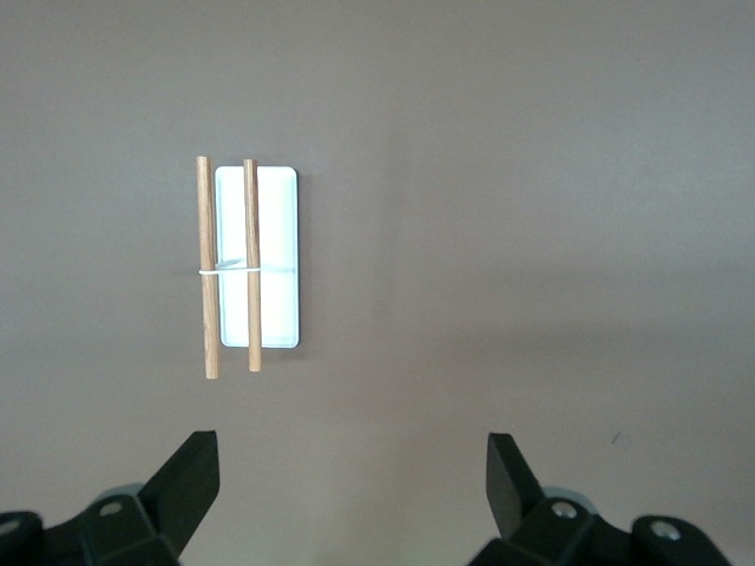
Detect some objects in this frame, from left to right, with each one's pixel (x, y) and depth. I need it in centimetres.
1. wooden stick: [205, 189]; 47.3 cm
2. wooden stick: [250, 165]; 49.1 cm
3. white rectangular tray: [277, 186]; 59.4 cm

